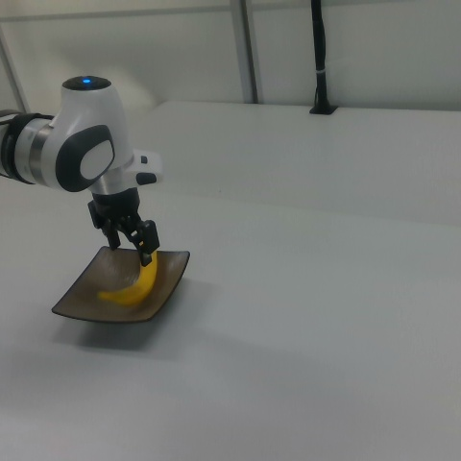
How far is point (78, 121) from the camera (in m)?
0.822
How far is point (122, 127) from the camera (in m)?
0.895
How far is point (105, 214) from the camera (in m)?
0.980
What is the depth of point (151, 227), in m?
0.996
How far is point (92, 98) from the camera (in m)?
0.835
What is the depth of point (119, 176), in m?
0.927
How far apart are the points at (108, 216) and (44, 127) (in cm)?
20.6
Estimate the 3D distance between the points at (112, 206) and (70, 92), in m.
0.206
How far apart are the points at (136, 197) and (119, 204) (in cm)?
3.9
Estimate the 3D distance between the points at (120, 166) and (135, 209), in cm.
10.1
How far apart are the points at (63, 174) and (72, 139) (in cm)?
4.9
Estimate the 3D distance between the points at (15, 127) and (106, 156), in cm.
13.1
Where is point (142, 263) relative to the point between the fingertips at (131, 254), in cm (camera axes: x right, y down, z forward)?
2.7, 1.4, -3.2
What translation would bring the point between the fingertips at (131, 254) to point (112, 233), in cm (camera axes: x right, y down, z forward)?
-3.3, -3.9, -0.5
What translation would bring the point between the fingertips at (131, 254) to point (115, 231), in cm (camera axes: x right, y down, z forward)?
-2.9, -4.3, 0.0
